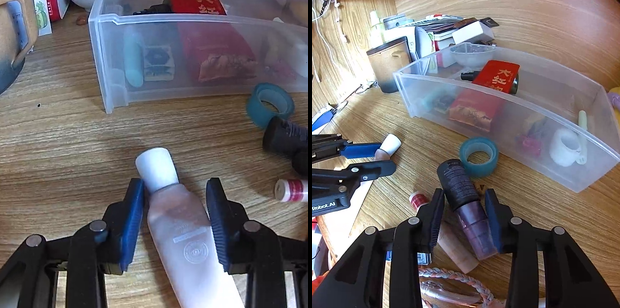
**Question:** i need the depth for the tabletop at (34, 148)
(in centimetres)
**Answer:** 14.6 centimetres

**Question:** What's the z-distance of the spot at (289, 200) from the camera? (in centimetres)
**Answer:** 11.8 centimetres

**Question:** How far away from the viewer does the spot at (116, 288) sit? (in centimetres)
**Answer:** 10.3 centimetres

